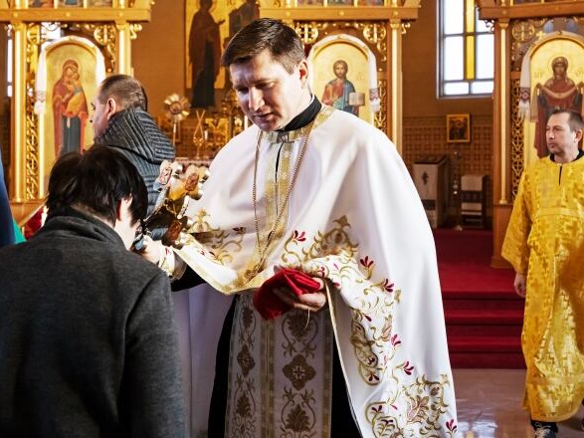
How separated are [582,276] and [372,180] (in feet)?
9.87

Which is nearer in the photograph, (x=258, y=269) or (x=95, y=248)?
(x=95, y=248)

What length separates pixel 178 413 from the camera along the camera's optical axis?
6.29 feet

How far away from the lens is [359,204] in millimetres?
2934

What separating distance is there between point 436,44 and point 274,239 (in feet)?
46.3

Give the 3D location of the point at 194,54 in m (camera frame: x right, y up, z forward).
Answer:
(-1.78, 3.01, 17.58)

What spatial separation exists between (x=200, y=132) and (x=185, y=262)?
1156cm

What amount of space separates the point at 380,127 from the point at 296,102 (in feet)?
23.5

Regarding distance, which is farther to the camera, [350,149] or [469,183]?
[469,183]

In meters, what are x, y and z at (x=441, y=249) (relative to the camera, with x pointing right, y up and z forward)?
(1.92, -0.39, 12.39)

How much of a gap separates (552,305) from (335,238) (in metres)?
2.93

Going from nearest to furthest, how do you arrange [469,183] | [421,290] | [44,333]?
[44,333], [421,290], [469,183]

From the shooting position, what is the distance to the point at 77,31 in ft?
34.6

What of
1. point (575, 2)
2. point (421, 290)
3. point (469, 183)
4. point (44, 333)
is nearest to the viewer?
point (44, 333)

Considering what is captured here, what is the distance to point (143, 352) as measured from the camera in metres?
1.86

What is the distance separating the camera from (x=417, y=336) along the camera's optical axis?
292 cm

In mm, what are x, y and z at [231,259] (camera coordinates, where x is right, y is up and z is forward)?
(-195, -130, 3097)

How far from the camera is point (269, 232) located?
3.04 meters

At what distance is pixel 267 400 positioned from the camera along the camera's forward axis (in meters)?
3.04

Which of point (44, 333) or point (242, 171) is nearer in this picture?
point (44, 333)

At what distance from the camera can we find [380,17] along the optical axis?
10.1 meters

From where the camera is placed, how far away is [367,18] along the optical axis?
1006 centimetres

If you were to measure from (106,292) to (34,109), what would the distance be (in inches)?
353
